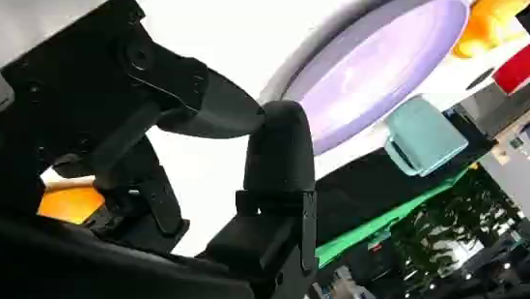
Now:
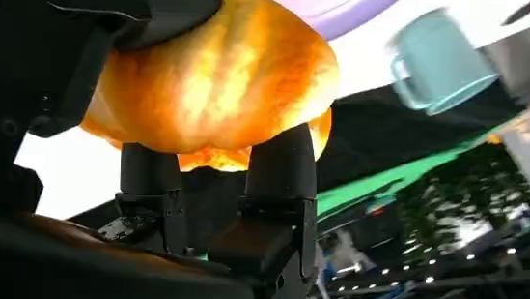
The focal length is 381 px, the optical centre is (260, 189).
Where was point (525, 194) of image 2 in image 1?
[510, 210]
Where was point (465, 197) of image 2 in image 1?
[454, 219]
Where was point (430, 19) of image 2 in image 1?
[411, 104]
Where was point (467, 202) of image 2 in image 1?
[456, 224]
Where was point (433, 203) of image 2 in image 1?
[425, 229]
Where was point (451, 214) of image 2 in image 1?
[443, 237]
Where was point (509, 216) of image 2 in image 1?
[498, 232]
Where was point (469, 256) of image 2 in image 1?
[467, 276]
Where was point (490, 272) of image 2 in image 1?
[491, 289]
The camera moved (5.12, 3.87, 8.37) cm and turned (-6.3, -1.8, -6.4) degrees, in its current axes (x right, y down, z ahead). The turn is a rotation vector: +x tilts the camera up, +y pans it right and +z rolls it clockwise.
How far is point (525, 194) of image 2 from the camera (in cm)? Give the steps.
Same point in image 1: (510, 210)
Lens distortion: small
Corrected for the turn = (510, 210) rotated by (6.3, 1.8, 6.4) degrees = (525, 197)
Parallax in y = 197 − 194 = 3 px, too small to triangulate
Depth by eye ≈ 390.0 cm
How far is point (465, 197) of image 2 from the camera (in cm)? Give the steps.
Same point in image 1: (454, 219)
Lens distortion: small
Corrected for the turn = (454, 219) rotated by (6.3, 1.8, 6.4) degrees = (466, 200)
Parallax in y = 200 − 197 = 3 px, too small to triangulate
Depth by eye ≈ 409.4 cm
